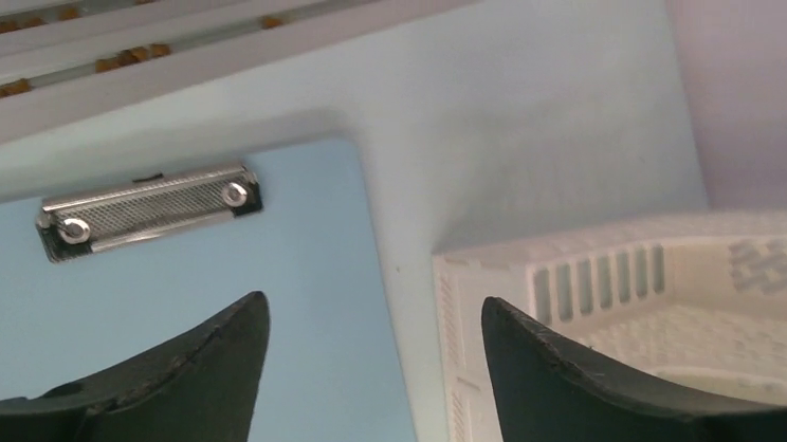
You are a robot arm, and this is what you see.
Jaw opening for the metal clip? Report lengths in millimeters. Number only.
28
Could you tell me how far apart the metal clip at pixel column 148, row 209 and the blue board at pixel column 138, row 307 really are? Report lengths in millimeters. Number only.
50
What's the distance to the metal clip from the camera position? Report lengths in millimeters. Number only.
214
